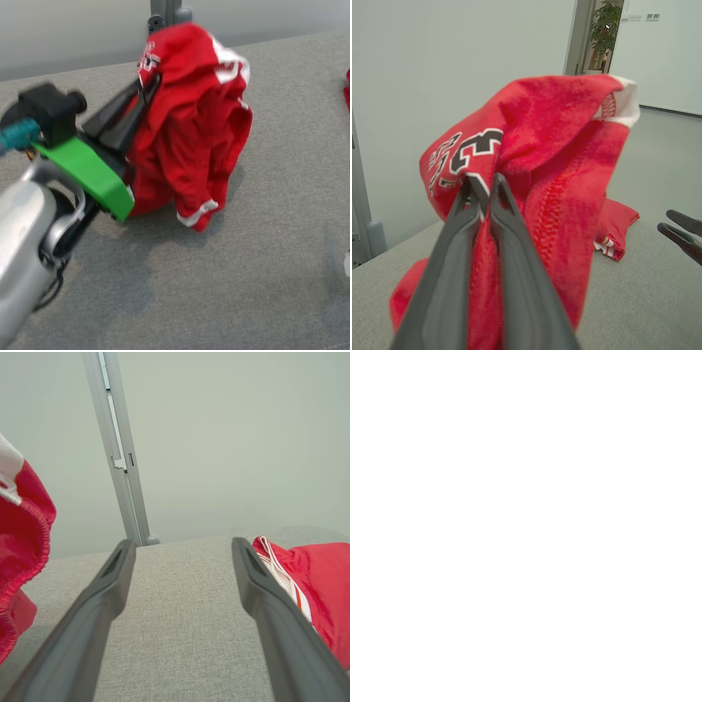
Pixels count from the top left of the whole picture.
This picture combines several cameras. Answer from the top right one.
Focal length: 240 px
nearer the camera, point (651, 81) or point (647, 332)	Point (647, 332)
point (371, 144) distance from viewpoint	536 mm
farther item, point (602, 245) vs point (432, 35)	Point (432, 35)
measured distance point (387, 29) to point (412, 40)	69 mm
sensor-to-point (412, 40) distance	541 mm
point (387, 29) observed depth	481 mm
